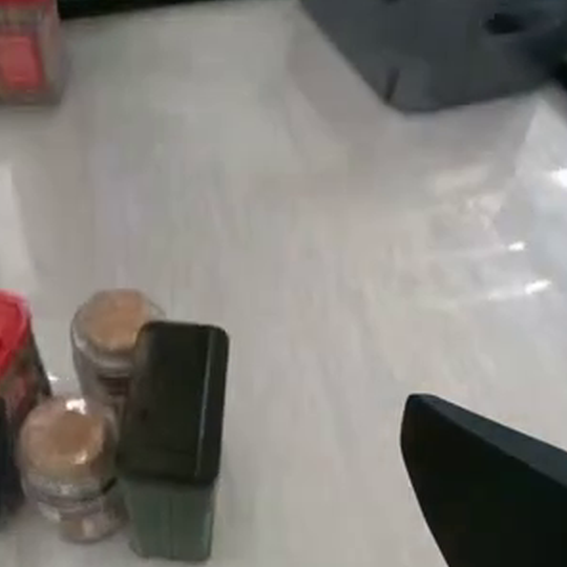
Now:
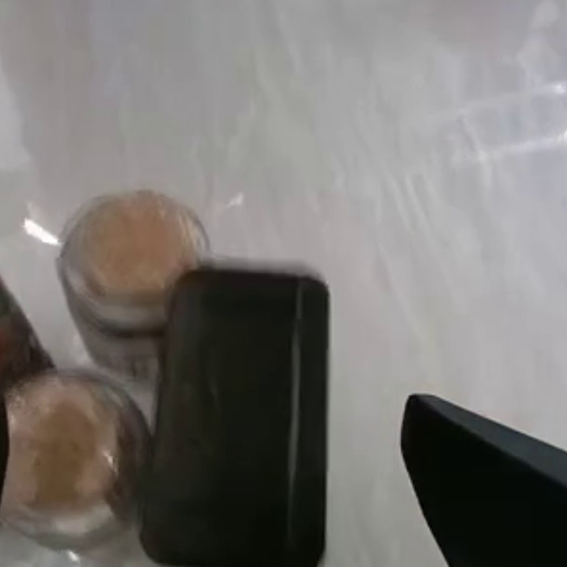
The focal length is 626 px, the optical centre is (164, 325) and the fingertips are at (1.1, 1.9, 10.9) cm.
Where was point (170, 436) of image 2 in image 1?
[130, 420]
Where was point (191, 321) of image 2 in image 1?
[147, 352]
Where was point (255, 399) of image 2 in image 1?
[182, 395]
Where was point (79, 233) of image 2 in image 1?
[83, 312]
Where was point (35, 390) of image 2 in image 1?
[50, 404]
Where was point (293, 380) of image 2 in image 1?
[204, 384]
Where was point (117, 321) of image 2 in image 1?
[103, 369]
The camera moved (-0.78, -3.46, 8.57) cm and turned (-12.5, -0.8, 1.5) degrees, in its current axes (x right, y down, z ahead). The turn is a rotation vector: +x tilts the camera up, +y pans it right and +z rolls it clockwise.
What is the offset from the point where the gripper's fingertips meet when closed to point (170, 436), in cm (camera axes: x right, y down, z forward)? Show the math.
Match in image 1: (130, 420)
Lens distortion: small
With the camera's turn undone = (130, 420) rotated by (12.5, 0.8, -1.5) degrees = (140, 283)
Shift in y = 283 - 436 = -153 px
Pixels from centre = 283 - 325 = -42 px
Depth = (focal length × move down - pixels from centre × move ahead) / shift = (626 × (-3.46) - (-42) × 8.57) / (-153) = (-2165.96 - (-359.94)) / (-153) = -1806.02 / (-153) = 11.8 cm
Right of the camera = (x - centre x) × depth / focal length = (170 - 164) × 11.8 / 626 = 0.1 cm
Down from the camera = (y - centre y) × depth / focal length = (436 - 325) × 11.8 / 626 = 2.1 cm
From the fingertips = (right, down, depth) - fingertips = (0.1, 2.1, 11.8) - (1.1, 1.9, 10.9) = (-1.0, 0.2, 0.9) cm
Between the fingers? maybe
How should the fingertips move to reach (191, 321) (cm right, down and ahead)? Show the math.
Match in image 1: (147, 352)
Lens distortion: small
With the camera's turn undone = (147, 352) rotated by (12.5, 0.8, -1.5) degrees = (155, 215)
Shift in y = 215 - 321 = -106 px
Pixels from centre = 215 - 325 = -110 px
Depth = (focal length × move down - pixels from centre × move ahead) / shift = (626 × (-3.46) - (-110) × 8.57) / (-106) = (-2165.96 - (-942.7)) / (-106) = -1223.26 / (-106) = 11.5 cm
Right of the camera = (x - centre x) × depth / focal length = (191 - 164) × 11.5 / 626 = 0.5 cm
Down from the camera = (y - centre y) × depth / focal length = (321 - 325) × 11.5 / 626 = -0.1 cm
From the fingertips = (right, down, depth) - fingertips = (0.5, -0.1, 11.5) - (1.1, 1.9, 10.9) = (-0.6, -2.0, 0.6) cm
Between the fingers? maybe
